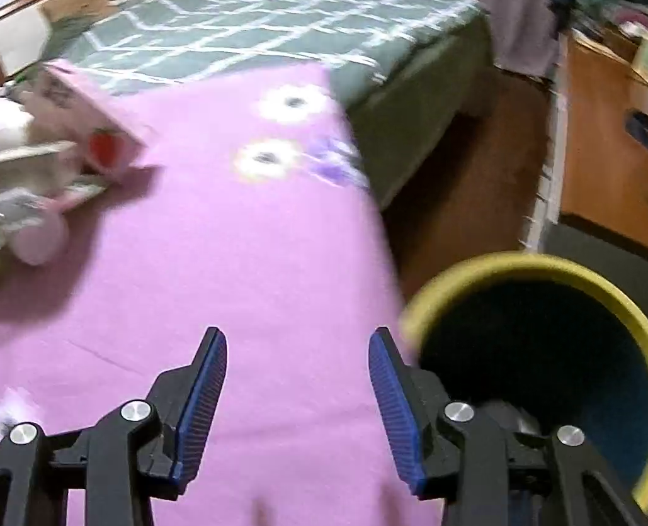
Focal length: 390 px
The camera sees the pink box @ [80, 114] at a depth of 25.0 centimeters.
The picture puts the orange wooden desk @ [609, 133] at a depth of 66.8 centimeters.
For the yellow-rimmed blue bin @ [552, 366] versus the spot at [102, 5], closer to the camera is the yellow-rimmed blue bin @ [552, 366].
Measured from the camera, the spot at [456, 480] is 6.6 centimeters away.
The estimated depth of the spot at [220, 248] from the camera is 24.2 centimeters.
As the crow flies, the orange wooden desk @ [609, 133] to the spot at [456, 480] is 93.0 centimeters.
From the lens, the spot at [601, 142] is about 63.9 centimeters away.
